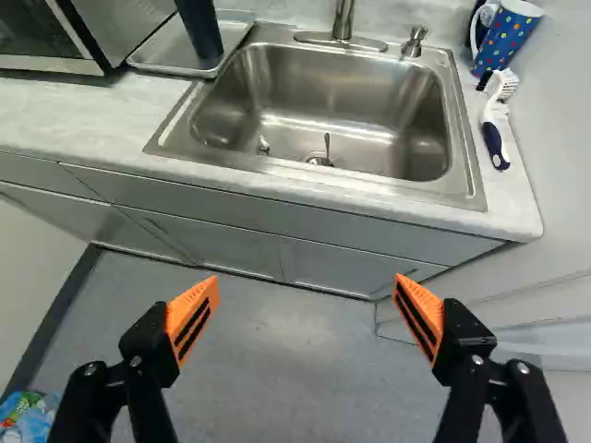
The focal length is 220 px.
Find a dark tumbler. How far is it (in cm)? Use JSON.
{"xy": [198, 13], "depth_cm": 46.6}
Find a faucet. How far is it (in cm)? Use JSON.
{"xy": [342, 37], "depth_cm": 57.4}
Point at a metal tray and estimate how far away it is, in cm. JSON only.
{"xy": [167, 53], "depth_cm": 54.7}
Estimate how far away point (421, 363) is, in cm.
102.8
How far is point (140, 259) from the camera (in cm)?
118.8
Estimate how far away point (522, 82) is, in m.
0.457
